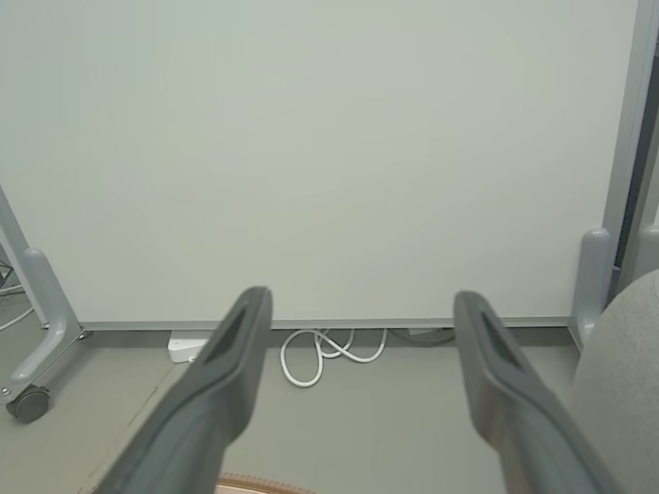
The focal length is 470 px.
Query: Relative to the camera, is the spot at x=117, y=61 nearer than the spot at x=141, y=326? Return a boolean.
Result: True
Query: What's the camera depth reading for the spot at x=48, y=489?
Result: 67.2 centimetres.
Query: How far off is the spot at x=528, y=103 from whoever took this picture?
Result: 59.7 centimetres.
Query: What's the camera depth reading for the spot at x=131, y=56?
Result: 66.8 centimetres.
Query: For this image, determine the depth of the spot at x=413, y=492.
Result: 58.2 centimetres.
